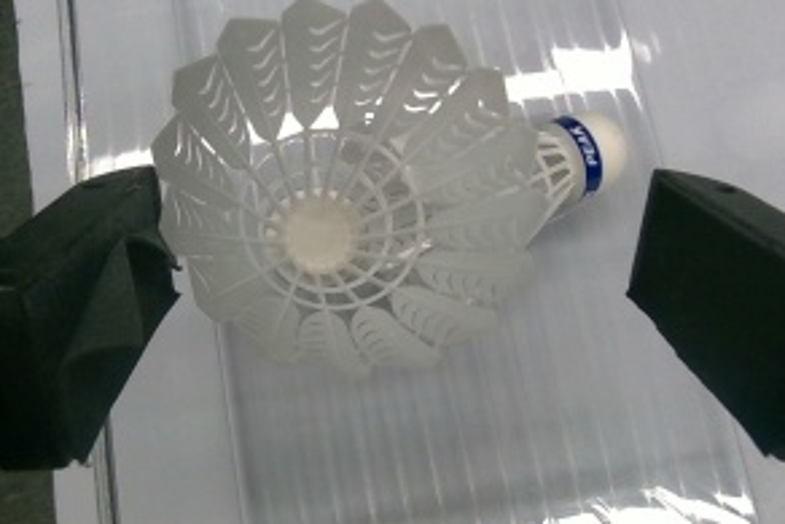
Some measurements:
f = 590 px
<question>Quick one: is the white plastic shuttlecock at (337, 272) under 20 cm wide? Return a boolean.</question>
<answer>true</answer>
